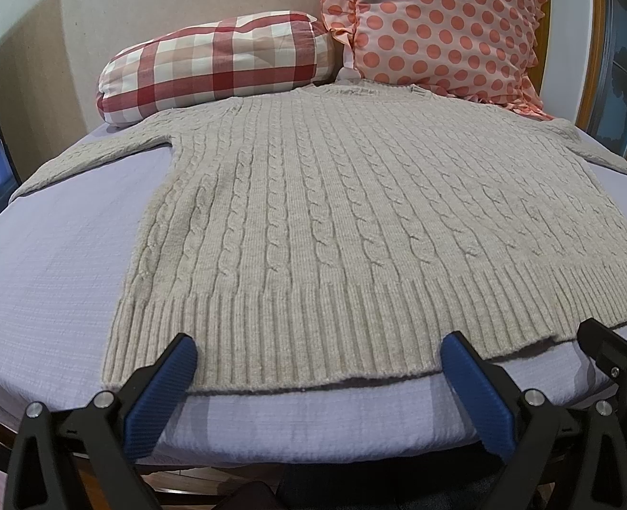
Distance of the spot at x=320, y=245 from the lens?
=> 0.156 m.
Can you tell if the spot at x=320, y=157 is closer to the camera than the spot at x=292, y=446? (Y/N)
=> N.
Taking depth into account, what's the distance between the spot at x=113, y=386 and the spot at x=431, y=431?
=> 0.131 m.
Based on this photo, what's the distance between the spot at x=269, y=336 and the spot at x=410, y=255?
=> 0.082 m.
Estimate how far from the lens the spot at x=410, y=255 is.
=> 0.148 m.
